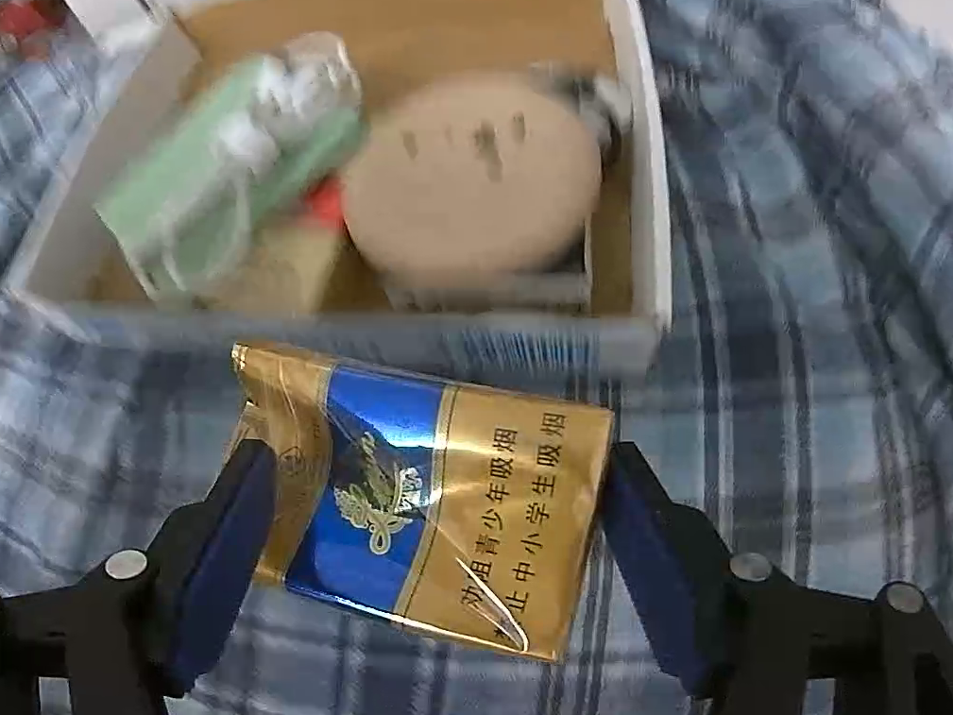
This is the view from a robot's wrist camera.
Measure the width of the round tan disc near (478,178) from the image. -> It measures about 8.0 centimetres.
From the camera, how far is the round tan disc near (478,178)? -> Roughly 17.0 centimetres.
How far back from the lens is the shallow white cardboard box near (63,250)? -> Roughly 22.4 centimetres.
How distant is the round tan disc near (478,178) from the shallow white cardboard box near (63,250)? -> Around 18.8 centimetres.
